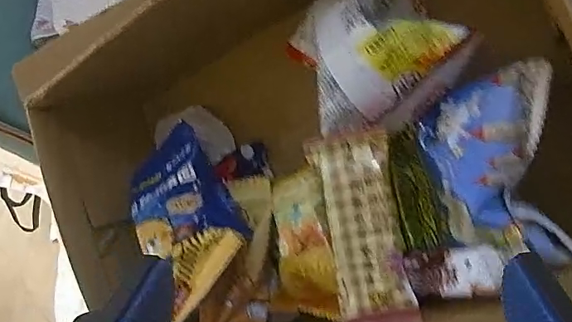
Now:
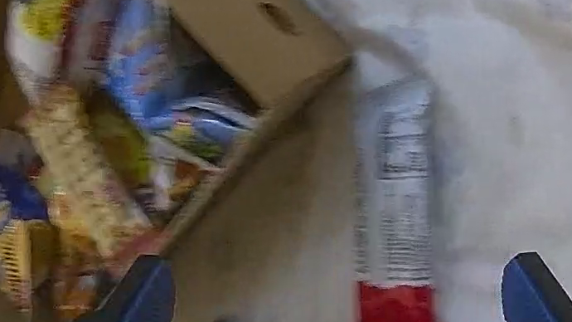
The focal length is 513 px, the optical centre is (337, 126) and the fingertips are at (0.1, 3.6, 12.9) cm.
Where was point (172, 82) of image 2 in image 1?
[510, 184]
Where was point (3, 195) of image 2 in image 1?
[194, 187]
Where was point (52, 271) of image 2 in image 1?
[226, 289]
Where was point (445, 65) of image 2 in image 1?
out of view
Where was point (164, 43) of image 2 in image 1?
[520, 145]
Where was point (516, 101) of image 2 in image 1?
out of view
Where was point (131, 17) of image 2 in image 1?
[493, 102]
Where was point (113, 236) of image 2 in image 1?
[371, 302]
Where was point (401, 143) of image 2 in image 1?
out of view
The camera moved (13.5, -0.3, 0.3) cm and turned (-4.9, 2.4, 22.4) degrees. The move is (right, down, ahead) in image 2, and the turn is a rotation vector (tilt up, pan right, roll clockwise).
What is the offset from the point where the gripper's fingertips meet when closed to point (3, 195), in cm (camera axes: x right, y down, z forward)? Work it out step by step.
In image 1: (194, 187)
Lens distortion: too large to triangulate
Estimated depth ≈ 26.6 cm
Right of the camera ≈ -20.7 cm
Down from the camera ≈ 4.3 cm
From the fingertips = (right, down, depth) - fingertips = (-20.7, 4.3, 26.6) - (0.1, 3.6, 12.9) = (-20.8, 0.7, 13.7) cm
Between the fingers? no
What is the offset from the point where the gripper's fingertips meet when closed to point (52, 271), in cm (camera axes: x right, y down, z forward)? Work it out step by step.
In image 1: (226, 289)
Lens distortion: too large to triangulate
Estimated depth ≈ 26.6 cm
Right of the camera ≈ -17.2 cm
Down from the camera ≈ 8.8 cm
From the fingertips = (right, down, depth) - fingertips = (-17.2, 8.8, 26.6) - (0.1, 3.6, 12.9) = (-17.3, 5.2, 13.7) cm
Between the fingers? no
